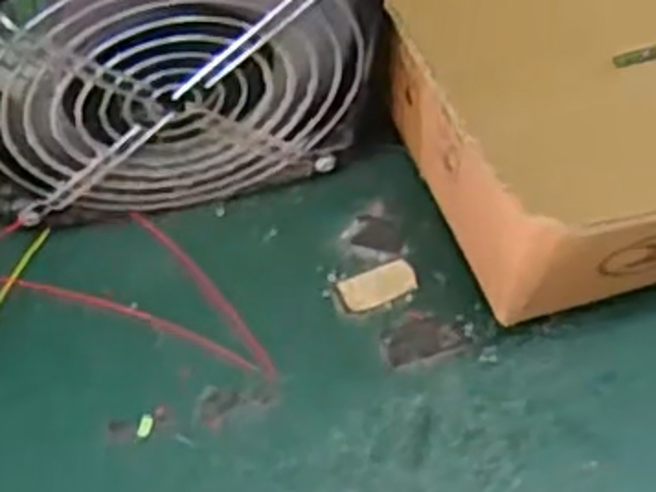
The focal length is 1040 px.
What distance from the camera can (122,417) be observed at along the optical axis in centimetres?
38.5

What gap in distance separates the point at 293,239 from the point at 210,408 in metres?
0.080

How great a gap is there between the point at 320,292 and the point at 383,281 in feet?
0.082

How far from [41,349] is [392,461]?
140 mm

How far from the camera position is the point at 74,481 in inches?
14.63

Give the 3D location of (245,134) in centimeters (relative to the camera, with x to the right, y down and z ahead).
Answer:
(-3.2, -4.2, 39.2)

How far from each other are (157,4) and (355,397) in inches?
6.48

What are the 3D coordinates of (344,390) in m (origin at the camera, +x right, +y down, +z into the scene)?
(0.005, 0.054, 0.399)

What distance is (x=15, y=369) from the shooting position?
1.287 feet

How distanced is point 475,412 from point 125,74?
0.179 meters

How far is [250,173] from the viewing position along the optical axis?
0.417m

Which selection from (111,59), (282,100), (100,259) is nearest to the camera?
(111,59)

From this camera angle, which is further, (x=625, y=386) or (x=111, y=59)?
(x=625, y=386)

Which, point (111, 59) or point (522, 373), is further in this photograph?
point (522, 373)

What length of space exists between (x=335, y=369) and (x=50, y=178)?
5.14 inches

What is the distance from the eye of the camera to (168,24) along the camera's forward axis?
337mm

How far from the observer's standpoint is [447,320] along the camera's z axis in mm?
414

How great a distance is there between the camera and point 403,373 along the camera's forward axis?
15.86 inches

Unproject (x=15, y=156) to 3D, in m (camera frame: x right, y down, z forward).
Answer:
(-0.112, -0.032, 0.362)

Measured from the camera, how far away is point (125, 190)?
1.320 feet

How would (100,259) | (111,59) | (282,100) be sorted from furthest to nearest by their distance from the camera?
(100,259) → (282,100) → (111,59)

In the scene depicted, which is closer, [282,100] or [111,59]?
[111,59]

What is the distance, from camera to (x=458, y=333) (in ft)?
1.350
